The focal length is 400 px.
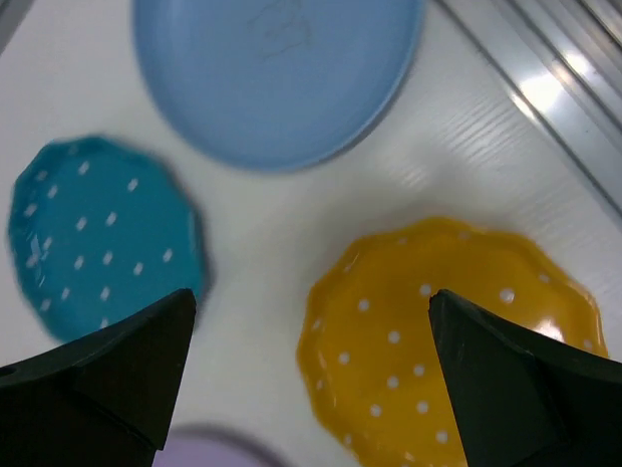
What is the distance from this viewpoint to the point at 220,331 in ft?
1.083

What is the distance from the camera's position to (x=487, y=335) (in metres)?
0.098

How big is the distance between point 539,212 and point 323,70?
168mm

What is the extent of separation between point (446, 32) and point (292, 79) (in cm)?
10.5

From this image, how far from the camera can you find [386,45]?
254mm

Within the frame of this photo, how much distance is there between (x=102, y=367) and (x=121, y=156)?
10.88 inches

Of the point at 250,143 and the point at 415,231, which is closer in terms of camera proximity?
the point at 415,231

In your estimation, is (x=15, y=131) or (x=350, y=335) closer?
(x=350, y=335)

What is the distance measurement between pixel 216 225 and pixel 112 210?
95 mm

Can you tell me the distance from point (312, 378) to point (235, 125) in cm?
19.4

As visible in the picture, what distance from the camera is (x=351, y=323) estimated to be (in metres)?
0.284

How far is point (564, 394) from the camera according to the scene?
68 mm

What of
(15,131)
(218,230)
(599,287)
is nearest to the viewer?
(599,287)

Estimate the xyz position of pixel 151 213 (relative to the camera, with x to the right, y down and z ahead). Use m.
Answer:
(-0.129, -0.016, 0.322)

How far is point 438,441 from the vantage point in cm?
27.6

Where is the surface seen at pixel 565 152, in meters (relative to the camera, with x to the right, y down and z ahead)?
(0.155, -0.050, 0.236)

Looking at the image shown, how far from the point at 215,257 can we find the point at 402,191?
15.7cm

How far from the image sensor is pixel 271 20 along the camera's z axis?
277mm

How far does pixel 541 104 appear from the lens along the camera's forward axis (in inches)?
9.29

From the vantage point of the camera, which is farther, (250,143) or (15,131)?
(15,131)

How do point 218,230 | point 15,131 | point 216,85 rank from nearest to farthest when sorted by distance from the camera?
point 216,85
point 218,230
point 15,131

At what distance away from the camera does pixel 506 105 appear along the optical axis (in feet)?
0.794

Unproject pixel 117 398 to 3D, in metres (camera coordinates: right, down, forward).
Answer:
(-0.045, 0.038, 0.091)
